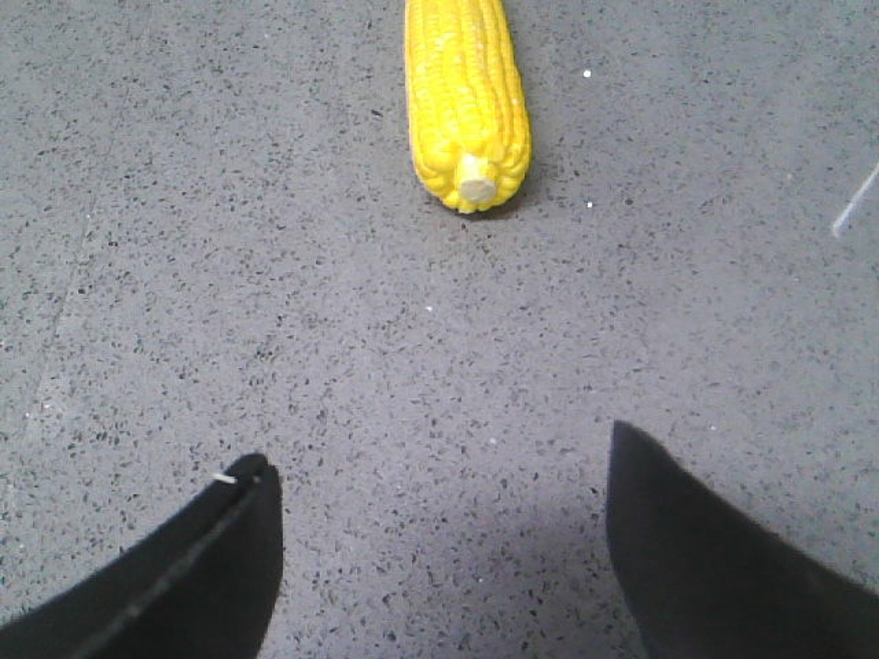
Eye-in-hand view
**How would you describe where the corn is, relative to the fingers, on all three gripper axes?**
right by 9 millimetres, then up by 50 millimetres, then forward by 177 millimetres

